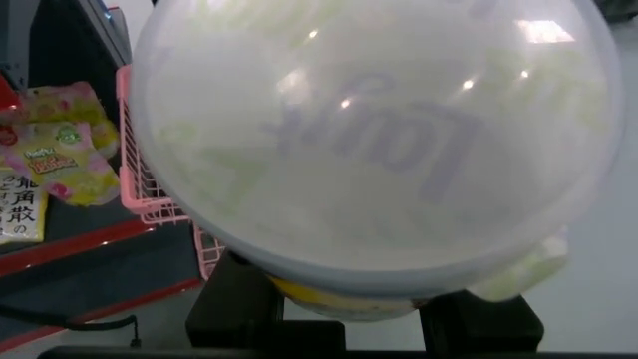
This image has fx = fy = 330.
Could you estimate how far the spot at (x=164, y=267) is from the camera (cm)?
105.1
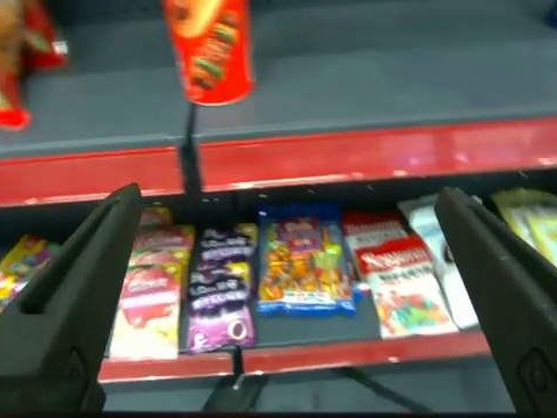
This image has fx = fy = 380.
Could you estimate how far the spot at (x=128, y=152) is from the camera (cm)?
31.0
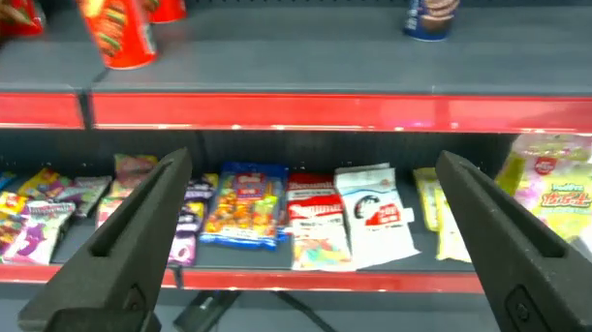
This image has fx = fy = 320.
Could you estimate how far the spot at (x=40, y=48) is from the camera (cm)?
45.8
